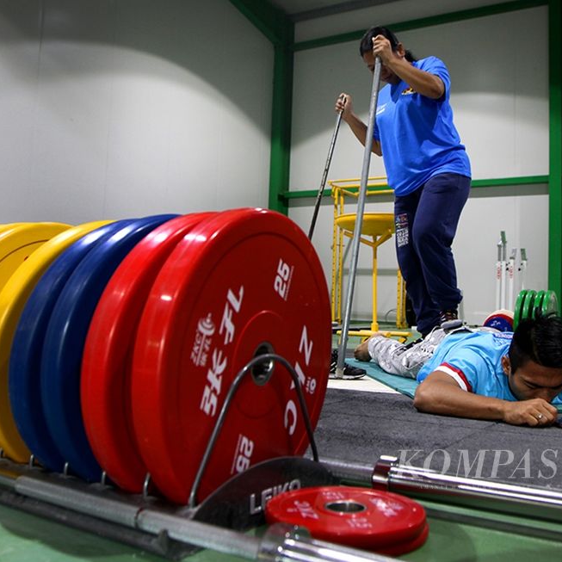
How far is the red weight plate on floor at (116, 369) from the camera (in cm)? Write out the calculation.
Endpoints: (186, 214), (116, 485)
True size ≈ 39.3 cm
Size in pixels = √((186 - 116)² + (485 - 214)²) = 280 px
Focal length ≈ 620 px
Distance = focal length × true size / size in pixels = 620 × 39.3 / 280 = 87.0 cm
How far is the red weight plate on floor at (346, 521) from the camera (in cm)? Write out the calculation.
Endpoints: (270, 499), (428, 533)
True size ≈ 22.7 cm
Size in pixels = √((428 - 270)² + (533 - 499)²) = 162 px
Distance = focal length × true size / size in pixels = 620 × 22.7 / 162 = 86.9 cm
